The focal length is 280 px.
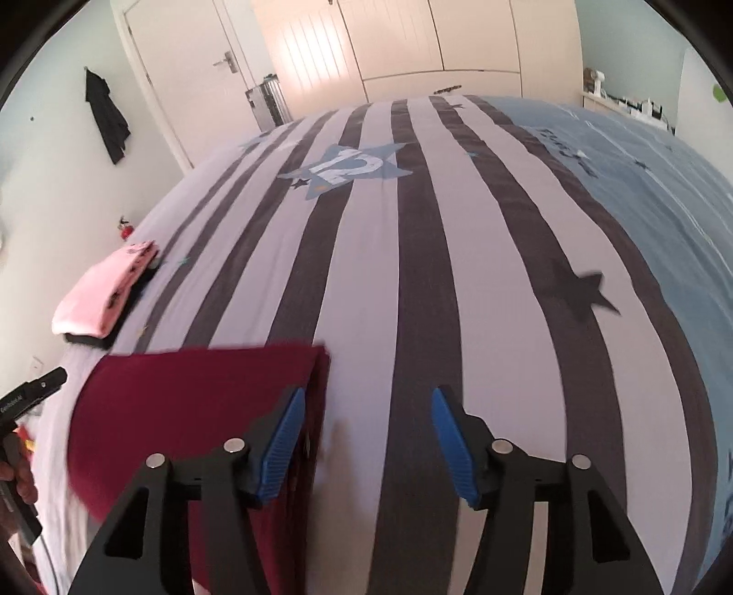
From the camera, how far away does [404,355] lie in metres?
0.173

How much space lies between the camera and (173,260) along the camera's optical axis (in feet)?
1.107

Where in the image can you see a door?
[202,69]

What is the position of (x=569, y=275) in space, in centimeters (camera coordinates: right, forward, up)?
(15.8, 17.8, 3.0)

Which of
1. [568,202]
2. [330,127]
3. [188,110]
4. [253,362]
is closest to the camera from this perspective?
[253,362]

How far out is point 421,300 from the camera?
19.5cm

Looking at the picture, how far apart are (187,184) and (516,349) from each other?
84.2 centimetres

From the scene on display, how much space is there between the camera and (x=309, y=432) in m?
0.152

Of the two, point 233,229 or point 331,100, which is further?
point 331,100

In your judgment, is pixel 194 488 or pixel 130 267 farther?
pixel 130 267

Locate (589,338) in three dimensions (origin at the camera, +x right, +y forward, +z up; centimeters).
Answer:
(14.9, 14.5, -1.7)

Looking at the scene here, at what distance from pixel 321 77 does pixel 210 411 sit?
151.3cm

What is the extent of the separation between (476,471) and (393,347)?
11.2 cm

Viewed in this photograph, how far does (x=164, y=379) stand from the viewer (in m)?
0.195

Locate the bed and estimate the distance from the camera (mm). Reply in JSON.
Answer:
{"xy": [412, 256], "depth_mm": 224}

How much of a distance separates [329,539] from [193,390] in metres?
0.146

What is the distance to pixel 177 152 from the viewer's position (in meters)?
1.734

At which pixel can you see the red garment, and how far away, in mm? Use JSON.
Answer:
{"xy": [193, 403], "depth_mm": 175}

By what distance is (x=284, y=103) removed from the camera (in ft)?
4.002

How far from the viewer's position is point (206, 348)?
0.205 metres
